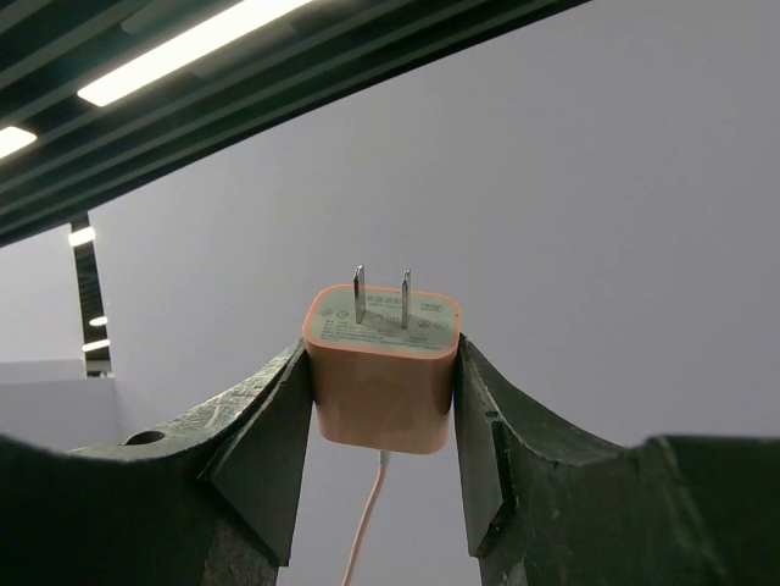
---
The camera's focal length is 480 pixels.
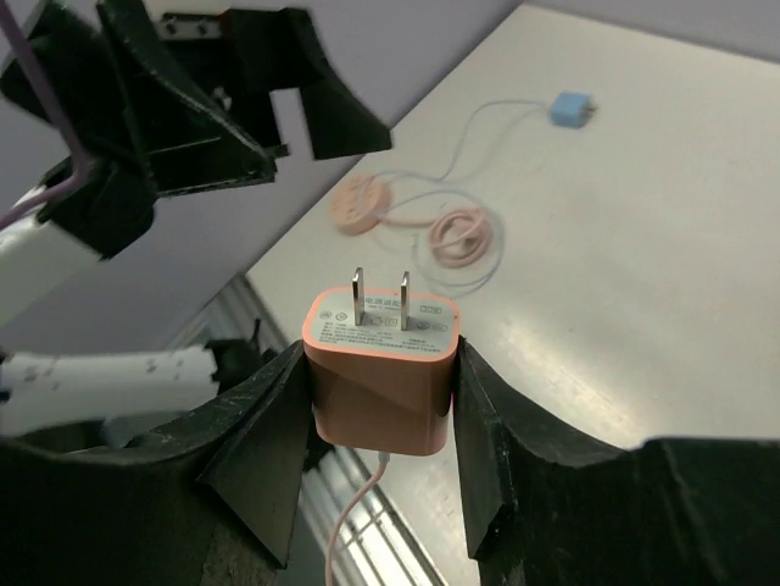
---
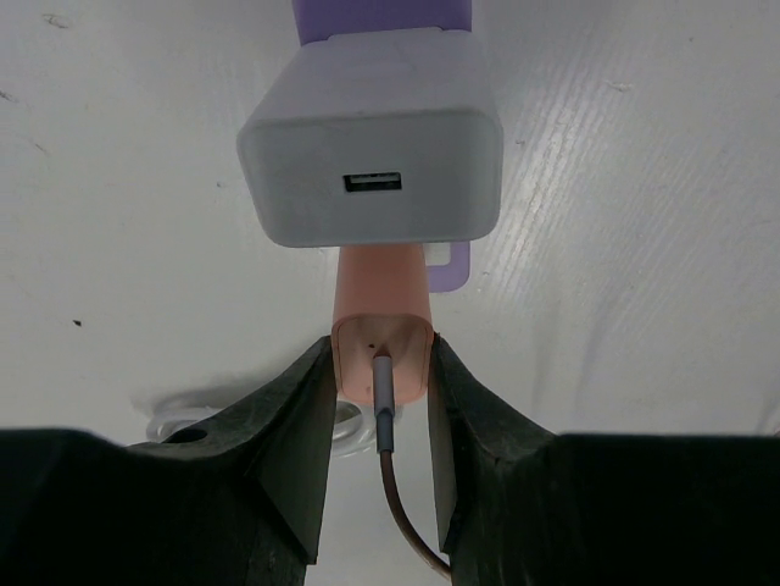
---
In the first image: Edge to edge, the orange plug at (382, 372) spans 3.8 centimeters.
